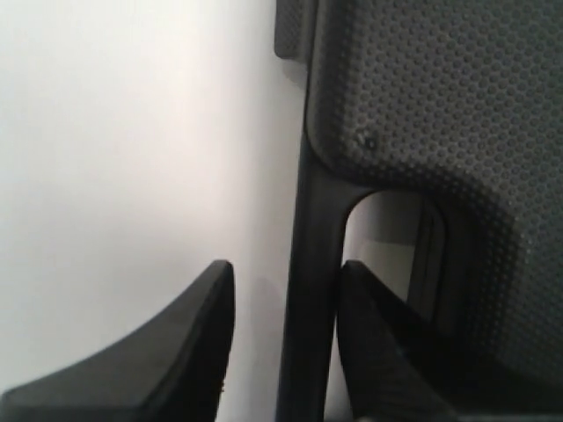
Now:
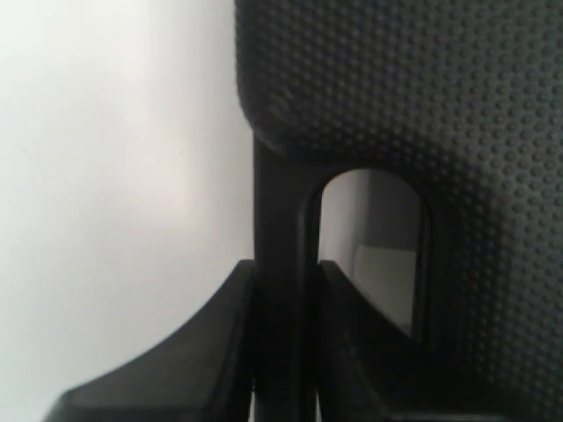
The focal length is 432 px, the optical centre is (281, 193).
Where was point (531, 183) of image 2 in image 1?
moved
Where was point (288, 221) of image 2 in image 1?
moved
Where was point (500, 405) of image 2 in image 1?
on the gripper
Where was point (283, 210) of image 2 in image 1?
moved
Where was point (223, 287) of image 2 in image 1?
on the gripper
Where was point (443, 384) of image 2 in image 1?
on the gripper
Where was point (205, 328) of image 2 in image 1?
on the gripper
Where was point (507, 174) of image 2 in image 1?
moved
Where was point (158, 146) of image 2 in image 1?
out of view
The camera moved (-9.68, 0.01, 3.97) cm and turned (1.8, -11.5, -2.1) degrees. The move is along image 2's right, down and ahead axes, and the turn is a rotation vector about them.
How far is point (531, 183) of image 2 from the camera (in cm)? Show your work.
In image 1: it moved, so can't triangulate
Depth ≈ 6.7 cm
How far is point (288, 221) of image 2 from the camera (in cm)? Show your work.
In image 1: it moved, so can't triangulate
Depth ≈ 8.9 cm
